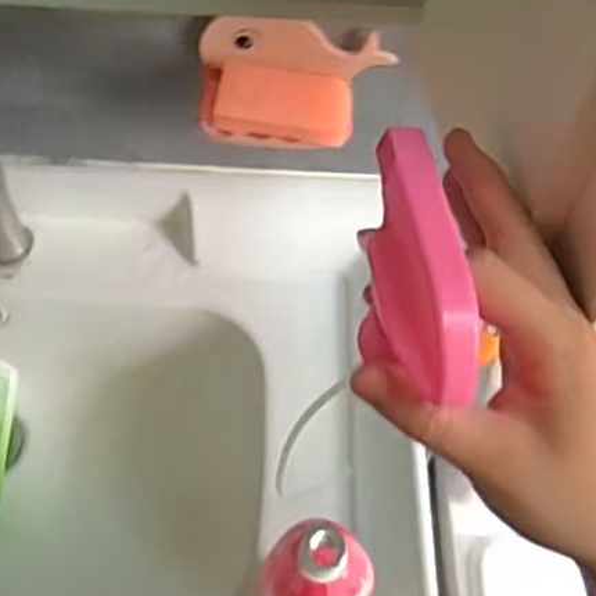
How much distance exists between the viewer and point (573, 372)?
11.19 inches

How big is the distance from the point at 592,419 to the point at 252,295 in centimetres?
51.9

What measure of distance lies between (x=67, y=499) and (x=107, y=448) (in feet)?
0.199

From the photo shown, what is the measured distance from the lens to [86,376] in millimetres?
819

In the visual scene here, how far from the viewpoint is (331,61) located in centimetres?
65.0

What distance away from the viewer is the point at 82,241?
0.807 metres

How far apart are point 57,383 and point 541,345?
0.625 m

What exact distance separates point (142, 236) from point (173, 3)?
31.7 centimetres

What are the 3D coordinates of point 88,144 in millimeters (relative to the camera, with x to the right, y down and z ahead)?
(-207, -151, 779)

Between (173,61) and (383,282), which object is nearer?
(383,282)

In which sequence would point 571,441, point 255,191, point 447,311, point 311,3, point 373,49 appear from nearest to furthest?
point 447,311 → point 571,441 → point 311,3 → point 373,49 → point 255,191

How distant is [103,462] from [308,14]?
48.5cm

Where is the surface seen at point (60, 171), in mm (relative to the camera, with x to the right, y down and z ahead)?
(-239, -127, 797)

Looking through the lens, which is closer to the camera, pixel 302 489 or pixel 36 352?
pixel 302 489

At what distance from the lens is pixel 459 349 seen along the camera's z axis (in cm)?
25.5

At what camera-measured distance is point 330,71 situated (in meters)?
0.650

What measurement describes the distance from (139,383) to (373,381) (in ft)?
1.847

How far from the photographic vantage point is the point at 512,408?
11.36 inches

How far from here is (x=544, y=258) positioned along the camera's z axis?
12.30 inches

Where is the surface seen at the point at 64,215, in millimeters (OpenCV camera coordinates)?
(-234, -83, 802)

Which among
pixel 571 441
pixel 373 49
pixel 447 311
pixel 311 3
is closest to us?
pixel 447 311

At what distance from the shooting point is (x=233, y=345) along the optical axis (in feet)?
2.600

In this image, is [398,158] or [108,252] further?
[108,252]
